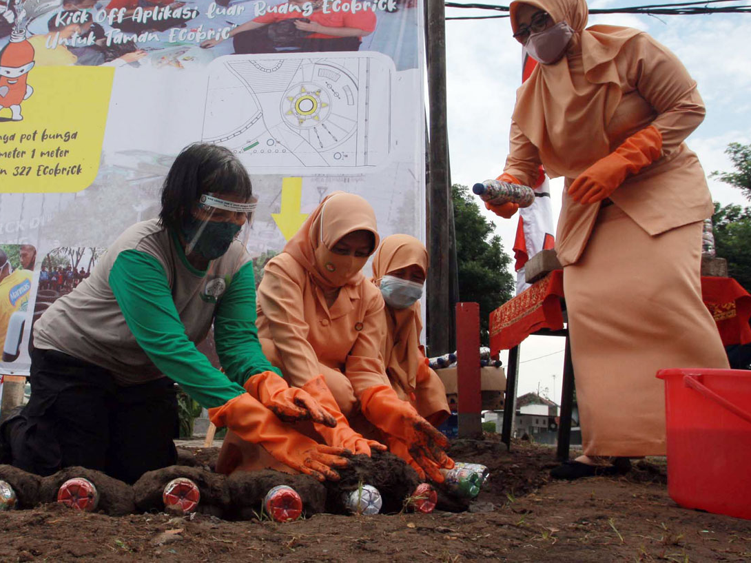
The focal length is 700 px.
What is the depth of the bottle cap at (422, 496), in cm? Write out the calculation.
Edge pixels: (423, 482), (423, 513)
Real span ≈ 9.6 cm
Span in pixels = 513 - 482 = 31 px
Depth = focal length * real span / span in pixels = 700 * 9.6 / 31 = 216.8 cm
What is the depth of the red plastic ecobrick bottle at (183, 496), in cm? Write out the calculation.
Edge pixels: (162, 496), (200, 496)
Real span ≈ 10.7 cm
Span in pixels = 200 - 162 = 38 px
Depth = focal length * real span / span in pixels = 700 * 10.7 / 38 = 197.1 cm
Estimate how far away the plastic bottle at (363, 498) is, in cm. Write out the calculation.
Edge pixels: (343, 500), (382, 500)
Real span ≈ 11.6 cm
Span in pixels = 382 - 343 = 39 px
Depth = focal length * real span / span in pixels = 700 * 11.6 / 39 = 208.2 cm
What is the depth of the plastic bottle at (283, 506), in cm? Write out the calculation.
Edge pixels: (263, 503), (302, 503)
Real span ≈ 11.1 cm
Span in pixels = 302 - 263 = 39 px
Depth = focal length * real span / span in pixels = 700 * 11.1 / 39 = 199.2 cm
